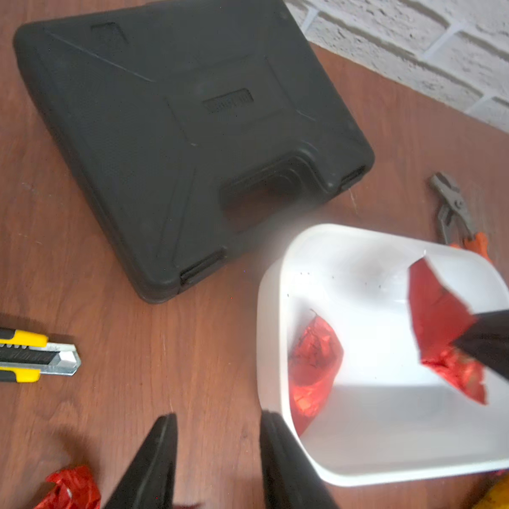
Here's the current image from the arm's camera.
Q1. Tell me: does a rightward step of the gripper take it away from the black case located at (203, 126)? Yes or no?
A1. yes

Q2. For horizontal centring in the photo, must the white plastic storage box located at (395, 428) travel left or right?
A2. left

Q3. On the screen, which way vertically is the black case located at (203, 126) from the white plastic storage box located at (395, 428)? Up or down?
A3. up

